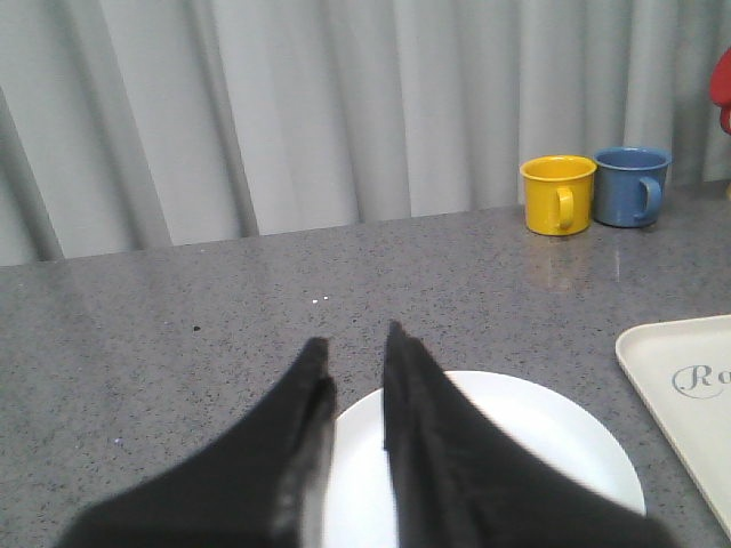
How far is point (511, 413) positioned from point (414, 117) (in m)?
0.40

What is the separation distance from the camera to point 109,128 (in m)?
0.69

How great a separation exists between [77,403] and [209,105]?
367 millimetres

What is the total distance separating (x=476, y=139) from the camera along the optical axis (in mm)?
687

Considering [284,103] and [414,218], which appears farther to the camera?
[414,218]

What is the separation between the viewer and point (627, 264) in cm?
53.5

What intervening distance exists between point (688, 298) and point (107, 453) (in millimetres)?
468

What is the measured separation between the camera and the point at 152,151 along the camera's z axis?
67.6cm

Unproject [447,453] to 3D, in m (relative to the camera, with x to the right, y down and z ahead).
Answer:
(0.011, 0.028, 0.076)

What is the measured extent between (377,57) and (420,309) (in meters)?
0.31

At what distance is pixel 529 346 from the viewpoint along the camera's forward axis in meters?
0.44

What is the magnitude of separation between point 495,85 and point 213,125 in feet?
1.11

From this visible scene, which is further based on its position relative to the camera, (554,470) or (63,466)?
(63,466)

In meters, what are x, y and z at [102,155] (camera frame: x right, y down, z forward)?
(-0.325, -0.114, 0.693)

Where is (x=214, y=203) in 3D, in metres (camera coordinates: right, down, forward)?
(-0.194, -0.057, 0.716)

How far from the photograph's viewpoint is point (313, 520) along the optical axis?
0.262 ft

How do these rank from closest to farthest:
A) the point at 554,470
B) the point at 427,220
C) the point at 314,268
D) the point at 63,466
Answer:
the point at 554,470, the point at 63,466, the point at 314,268, the point at 427,220

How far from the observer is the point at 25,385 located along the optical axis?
49.4 centimetres

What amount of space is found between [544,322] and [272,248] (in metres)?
0.35

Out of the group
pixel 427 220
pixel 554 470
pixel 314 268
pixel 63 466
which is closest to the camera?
pixel 554 470

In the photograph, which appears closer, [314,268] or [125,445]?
[125,445]

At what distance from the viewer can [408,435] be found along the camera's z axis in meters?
0.10

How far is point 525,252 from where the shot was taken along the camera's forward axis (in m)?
0.59
